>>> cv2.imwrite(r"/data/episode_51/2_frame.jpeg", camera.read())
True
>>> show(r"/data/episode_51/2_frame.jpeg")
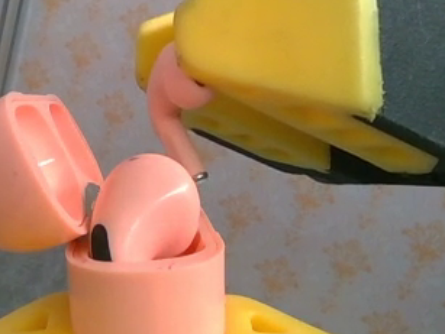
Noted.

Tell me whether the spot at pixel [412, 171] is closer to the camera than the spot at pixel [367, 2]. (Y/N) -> N.
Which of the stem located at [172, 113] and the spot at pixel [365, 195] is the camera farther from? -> It would be the spot at pixel [365, 195].
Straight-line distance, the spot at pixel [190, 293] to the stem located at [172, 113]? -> The distance is about 6.6 centimetres.
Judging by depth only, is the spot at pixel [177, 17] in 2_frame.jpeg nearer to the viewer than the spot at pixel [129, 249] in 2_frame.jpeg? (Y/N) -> N.
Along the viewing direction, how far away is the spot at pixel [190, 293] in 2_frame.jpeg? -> I'd estimate 6.9 centimetres.
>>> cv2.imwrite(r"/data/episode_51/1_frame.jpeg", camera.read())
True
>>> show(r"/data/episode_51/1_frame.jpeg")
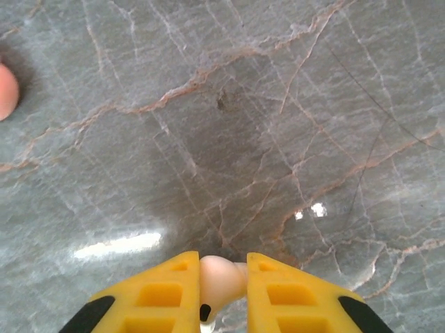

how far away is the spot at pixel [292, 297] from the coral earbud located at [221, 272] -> 2.2 centimetres or so.
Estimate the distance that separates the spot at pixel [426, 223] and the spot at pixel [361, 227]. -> Looks like 2.3 centimetres.
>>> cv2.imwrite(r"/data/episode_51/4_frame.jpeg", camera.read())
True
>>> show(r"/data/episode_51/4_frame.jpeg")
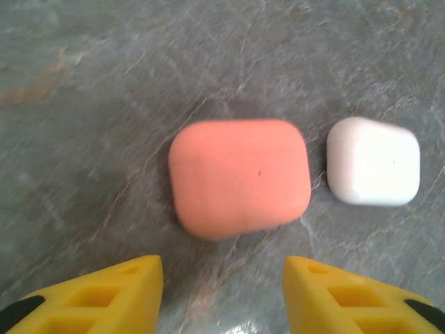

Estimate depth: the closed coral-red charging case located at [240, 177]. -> 10.0 centimetres, roughly.
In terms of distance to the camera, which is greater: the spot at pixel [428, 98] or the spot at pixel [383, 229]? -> The spot at pixel [428, 98] is farther.
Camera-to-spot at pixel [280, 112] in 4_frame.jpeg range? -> The spot at pixel [280, 112] in 4_frame.jpeg sits about 13.7 centimetres away.
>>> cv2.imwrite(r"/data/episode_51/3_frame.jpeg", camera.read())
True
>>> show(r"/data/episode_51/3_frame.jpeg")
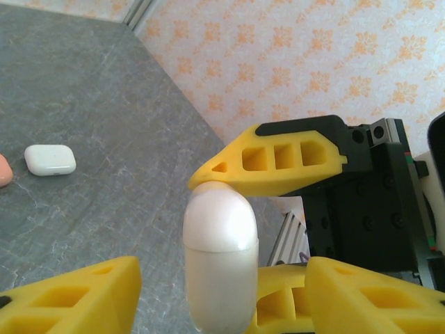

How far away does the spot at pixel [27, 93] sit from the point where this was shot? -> Maybe 41.7 centimetres.
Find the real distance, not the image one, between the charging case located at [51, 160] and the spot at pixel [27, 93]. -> roughly 13.8 centimetres
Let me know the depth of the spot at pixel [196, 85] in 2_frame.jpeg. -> The spot at pixel [196, 85] in 2_frame.jpeg sits about 12.0 centimetres away.
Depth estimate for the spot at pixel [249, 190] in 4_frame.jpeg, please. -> Around 10.2 centimetres.
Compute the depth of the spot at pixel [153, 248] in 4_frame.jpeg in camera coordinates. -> 10.4 centimetres or so.
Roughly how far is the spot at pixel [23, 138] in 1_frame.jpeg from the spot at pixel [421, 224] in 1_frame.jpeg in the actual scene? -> 13.7 centimetres
